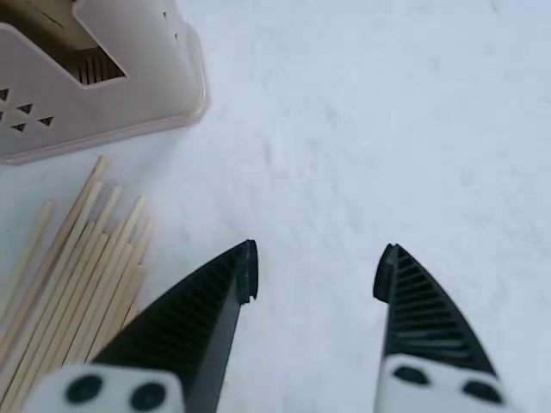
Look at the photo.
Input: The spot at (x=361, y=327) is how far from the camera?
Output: about 0.206 metres
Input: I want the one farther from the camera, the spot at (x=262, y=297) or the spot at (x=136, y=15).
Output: the spot at (x=262, y=297)
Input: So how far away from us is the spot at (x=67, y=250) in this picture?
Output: about 0.232 metres
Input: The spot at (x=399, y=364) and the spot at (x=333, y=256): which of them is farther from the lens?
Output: the spot at (x=333, y=256)
